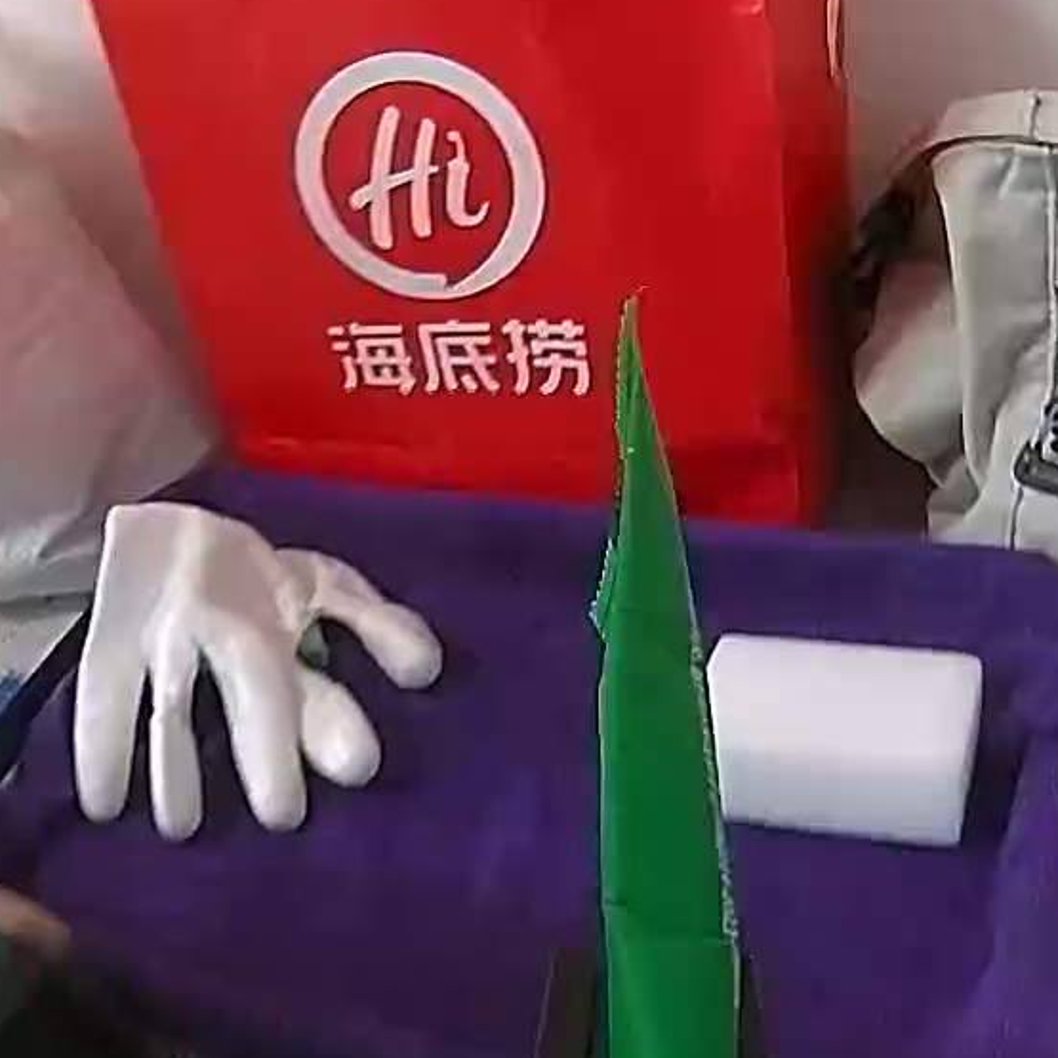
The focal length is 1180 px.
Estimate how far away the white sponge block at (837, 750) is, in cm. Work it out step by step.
Real size: about 5.5 cm
Opposite edges: (831, 834), (847, 642)
Size in the image = sqrt((847 - 831)^2 + (834 - 642)^2) = 193 px
Depth = focal length * real size / size in the image = 1180 * 5.5 / 193 = 33.6 cm
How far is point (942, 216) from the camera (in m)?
0.355
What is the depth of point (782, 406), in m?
0.369
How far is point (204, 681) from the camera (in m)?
0.368
